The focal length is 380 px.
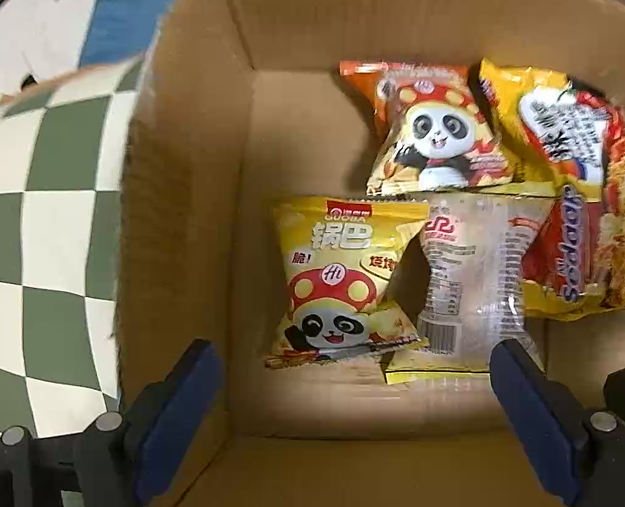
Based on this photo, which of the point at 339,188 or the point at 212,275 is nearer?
the point at 212,275

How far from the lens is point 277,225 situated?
0.202m

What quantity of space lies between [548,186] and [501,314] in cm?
8.1

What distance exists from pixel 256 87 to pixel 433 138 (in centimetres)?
12.5

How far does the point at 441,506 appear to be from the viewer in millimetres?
128

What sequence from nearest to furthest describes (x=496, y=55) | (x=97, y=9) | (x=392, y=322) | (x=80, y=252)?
(x=392, y=322), (x=496, y=55), (x=80, y=252), (x=97, y=9)

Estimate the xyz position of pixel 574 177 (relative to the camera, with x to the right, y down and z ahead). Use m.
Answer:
(0.145, -0.042, 0.172)

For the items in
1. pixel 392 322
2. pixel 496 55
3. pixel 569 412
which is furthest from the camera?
pixel 496 55

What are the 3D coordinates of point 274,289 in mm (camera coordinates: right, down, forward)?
(-22, 21, 221)

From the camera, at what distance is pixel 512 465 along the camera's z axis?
0.153 metres

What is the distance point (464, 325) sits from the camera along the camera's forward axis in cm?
16.8

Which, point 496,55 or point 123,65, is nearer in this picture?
point 496,55

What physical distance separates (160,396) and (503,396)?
3.76 inches

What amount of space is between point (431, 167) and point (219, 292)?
13.2cm

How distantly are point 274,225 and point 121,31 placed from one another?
28.11 inches

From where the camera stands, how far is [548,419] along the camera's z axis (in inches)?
2.75

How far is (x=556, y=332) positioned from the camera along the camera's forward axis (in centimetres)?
20.4

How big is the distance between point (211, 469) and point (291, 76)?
237mm

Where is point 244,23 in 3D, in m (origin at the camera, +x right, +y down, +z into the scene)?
(-0.042, -0.128, 0.183)

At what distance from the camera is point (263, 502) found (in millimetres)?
138

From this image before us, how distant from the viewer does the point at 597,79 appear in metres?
0.190

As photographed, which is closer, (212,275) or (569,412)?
(569,412)

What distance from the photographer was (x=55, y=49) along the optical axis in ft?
1.948
